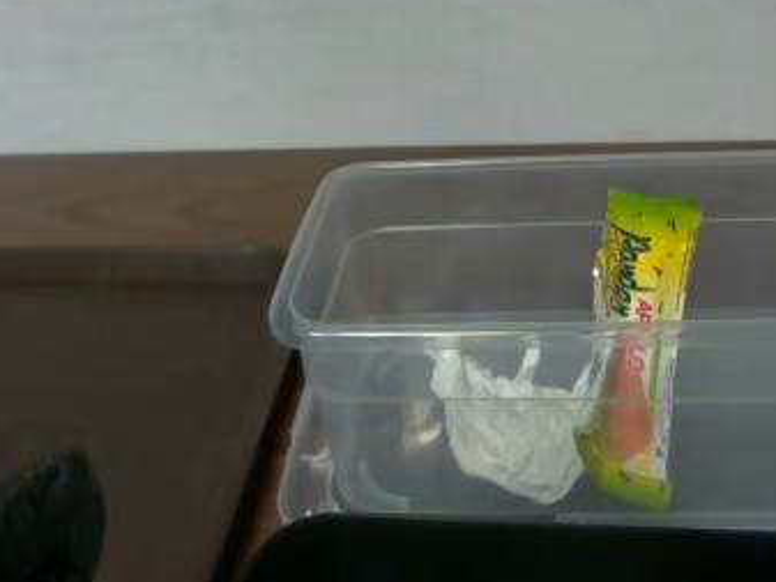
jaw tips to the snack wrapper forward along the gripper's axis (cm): 23
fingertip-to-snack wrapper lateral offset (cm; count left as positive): -9
